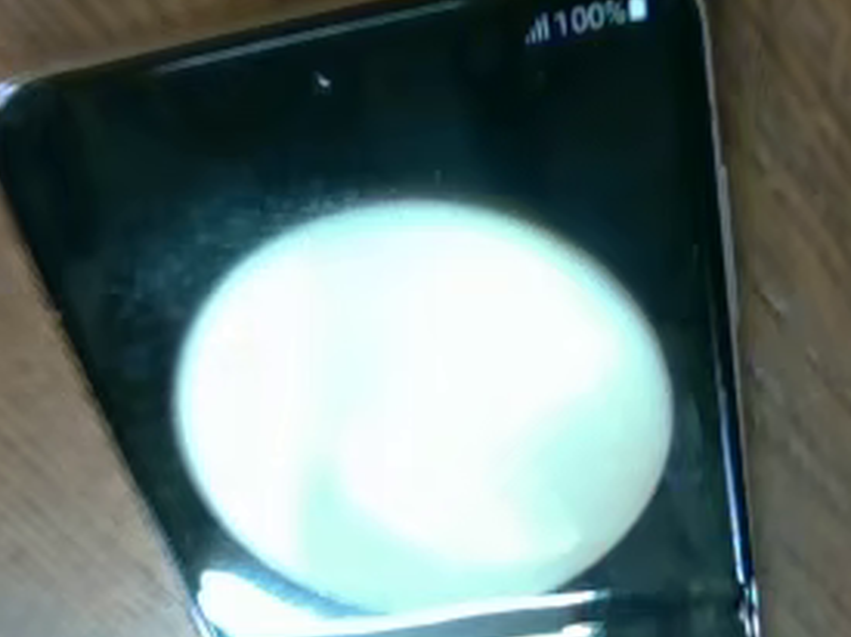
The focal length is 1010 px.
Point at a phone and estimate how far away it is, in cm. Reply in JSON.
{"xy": [366, 202], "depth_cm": 10.3}
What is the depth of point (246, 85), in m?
0.098
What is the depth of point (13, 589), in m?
0.138
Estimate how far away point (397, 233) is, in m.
0.105
